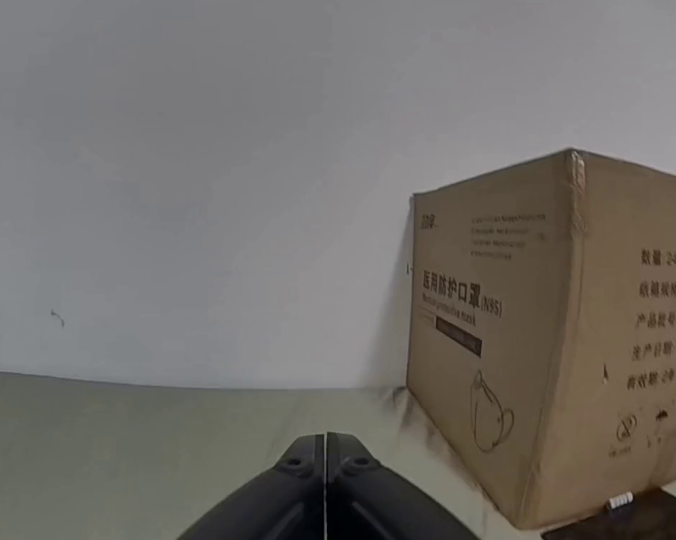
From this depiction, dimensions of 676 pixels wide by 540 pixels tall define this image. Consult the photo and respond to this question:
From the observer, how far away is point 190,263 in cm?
95.0

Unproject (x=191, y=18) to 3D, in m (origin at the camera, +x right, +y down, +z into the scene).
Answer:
(-0.381, -0.669, 0.893)

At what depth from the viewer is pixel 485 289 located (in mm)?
634

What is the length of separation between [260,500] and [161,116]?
3.380 ft

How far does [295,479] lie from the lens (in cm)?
8.4

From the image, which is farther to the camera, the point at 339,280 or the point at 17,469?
the point at 339,280

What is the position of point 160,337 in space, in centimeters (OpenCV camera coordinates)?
(-44.8, 17.0, 95.0)

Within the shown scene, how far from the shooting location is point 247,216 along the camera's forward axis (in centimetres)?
96.3

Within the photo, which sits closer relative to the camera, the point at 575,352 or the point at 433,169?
the point at 575,352

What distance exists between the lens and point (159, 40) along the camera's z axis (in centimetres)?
88.6

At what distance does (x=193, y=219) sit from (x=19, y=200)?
513 millimetres

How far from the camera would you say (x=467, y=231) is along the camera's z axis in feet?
2.307

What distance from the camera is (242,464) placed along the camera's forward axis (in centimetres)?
61.6

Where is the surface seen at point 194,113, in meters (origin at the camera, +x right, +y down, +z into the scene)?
(-0.355, -0.393, 0.920)

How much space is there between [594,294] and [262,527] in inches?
18.90

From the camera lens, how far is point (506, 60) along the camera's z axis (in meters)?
1.027

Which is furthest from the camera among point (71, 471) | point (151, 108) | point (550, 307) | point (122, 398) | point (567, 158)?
point (151, 108)

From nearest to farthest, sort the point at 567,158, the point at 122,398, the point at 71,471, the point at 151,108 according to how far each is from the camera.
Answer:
the point at 567,158
the point at 71,471
the point at 122,398
the point at 151,108

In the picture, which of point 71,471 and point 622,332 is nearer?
point 622,332

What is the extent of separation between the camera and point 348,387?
3.383ft

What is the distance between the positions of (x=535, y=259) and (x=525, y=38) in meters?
0.932

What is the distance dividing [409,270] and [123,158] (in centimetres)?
78.5

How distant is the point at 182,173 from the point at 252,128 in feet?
0.673
